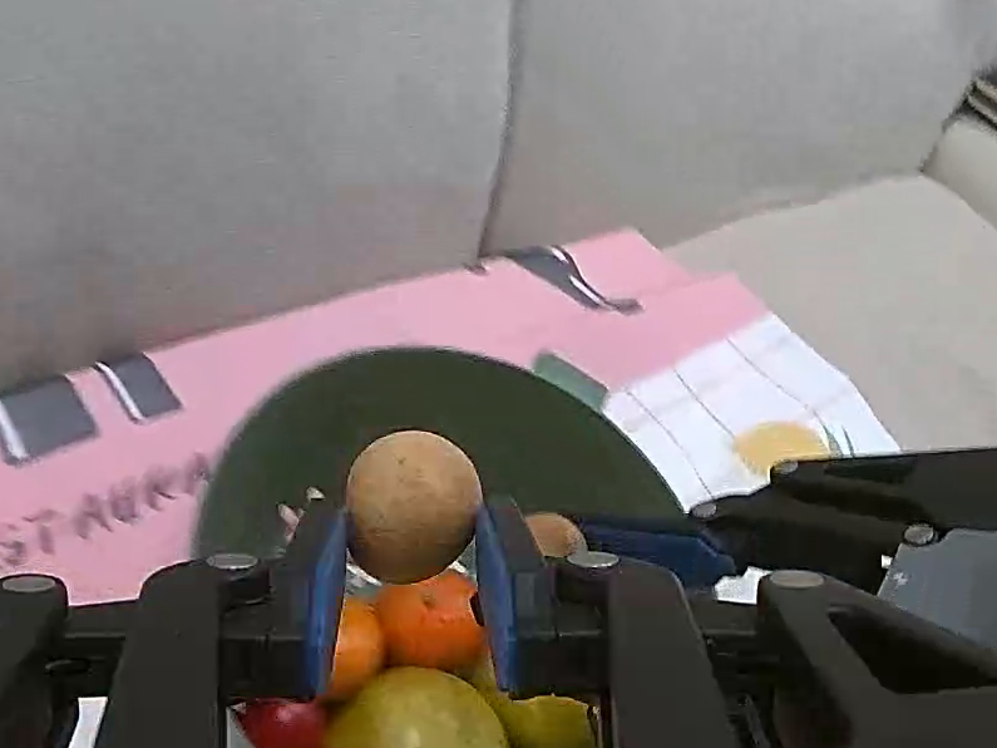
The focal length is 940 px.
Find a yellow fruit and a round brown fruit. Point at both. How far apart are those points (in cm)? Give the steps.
Yellow fruit: at (413, 722), depth ≈ 25.8 cm
Round brown fruit: at (413, 490), depth ≈ 14.0 cm
Gap in the image plane ≈ 9.4 cm
Depth gap = 25.8 − 14.0 = 11.8 cm
Total distance = √(gap in the image plane² + depth gap²) = √(9.4² + 11.8²) = 15.1 cm
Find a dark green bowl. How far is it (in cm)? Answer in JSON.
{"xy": [544, 449], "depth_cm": 33.9}
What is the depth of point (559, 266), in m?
0.523
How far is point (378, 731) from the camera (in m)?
0.256
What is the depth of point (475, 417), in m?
0.335
